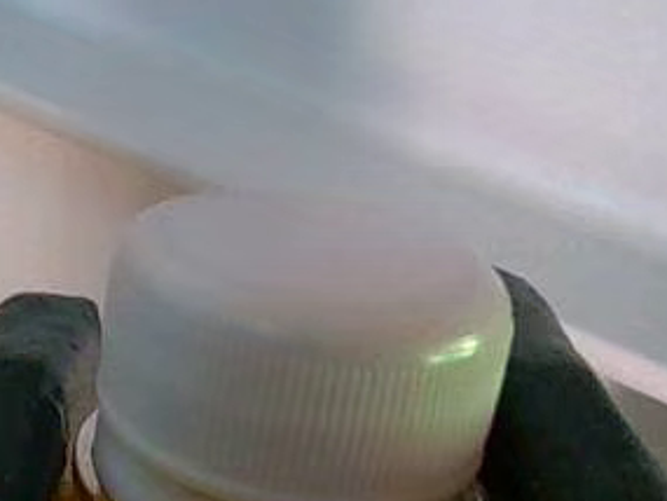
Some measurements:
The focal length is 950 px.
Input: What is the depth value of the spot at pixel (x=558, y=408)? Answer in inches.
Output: 2.9
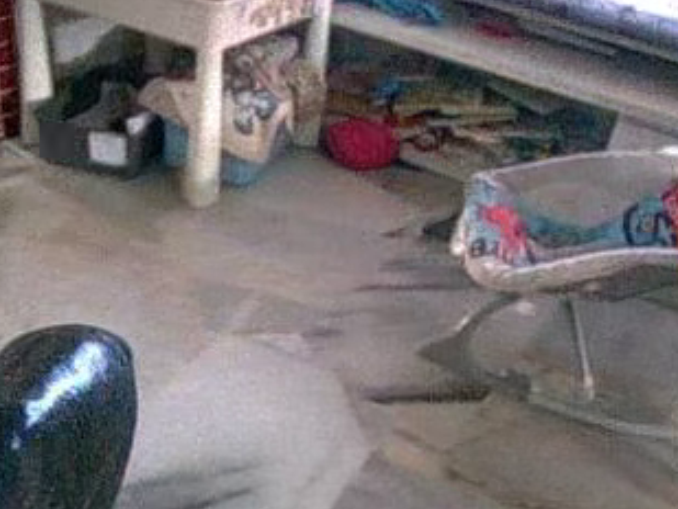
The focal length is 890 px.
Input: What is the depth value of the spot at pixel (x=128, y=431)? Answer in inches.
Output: 4.0
